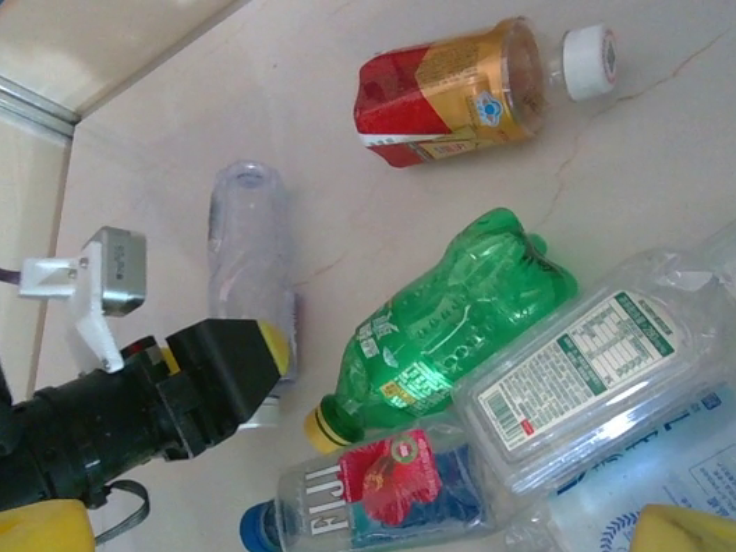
To touch the white cap near (590, 49), would the camera have to travel farther than the white-labelled bottle near (250, 233) is from it?
Options: no | yes
Answer: no
Could the gripper sweep through the whole right half of the photo and hit the green bottle near (494, 285)?
Options: no | yes
Answer: yes
To carry something from the white cap near (590, 49) over to the white-labelled bottle near (250, 233), which direction in the camera image does the arm travel, left or right?
Options: left | right
Answer: left
Of the gripper's right or left sides in the wrist camera view, which one has the white-labelled bottle near (250, 233)?
Options: left | right
Answer: left
If the robot shifts sideways to the camera's right, does it go away from or toward the green bottle near (494, 285)?
Options: away from | toward
Answer: toward
Say the white cap near (590, 49) is blown leftward. Does it drift toward the middle or the edge of the image?
Options: the middle | the edge
Answer: the middle
